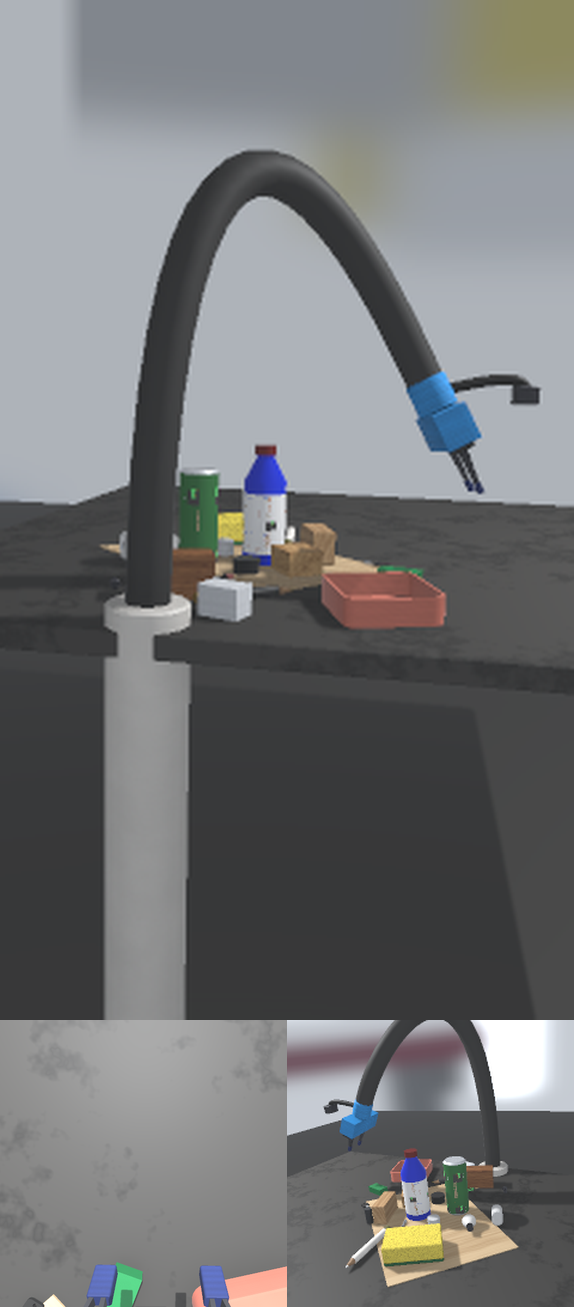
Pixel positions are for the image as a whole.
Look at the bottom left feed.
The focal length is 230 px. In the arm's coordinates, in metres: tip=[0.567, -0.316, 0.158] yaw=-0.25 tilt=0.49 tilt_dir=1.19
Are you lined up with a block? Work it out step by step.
Block: pixel (126, 1286)
Spot straight below the gripper: (152, 1209)
Gap right in the picture ~ -0.025 m
Gap up in the picture ~ -0.070 m
Picture right, in the arm's axes = (cos(yaw), sin(yaw)) = (cos(-0.25), sin(-0.25)) = (0.969, -0.247)
Picture up, in the arm's axes = (-sin(yaw), cos(yaw)) = (0.247, 0.969)
Move = gap right * picture right + gap up * picture up = -0.025 * (0.969, -0.247) + (-0.070) * (0.247, 0.969) = (-0.042, -0.062) m
Target = tip + move = (0.567, -0.316) + (-0.042, -0.062) = (0.525, -0.378) m
Distance to move = sqrt((-0.042)**2 + (-0.062)**2) = 0.075 m
Lined up (within 0.02 m)? 0.075 >= 0.02, so no
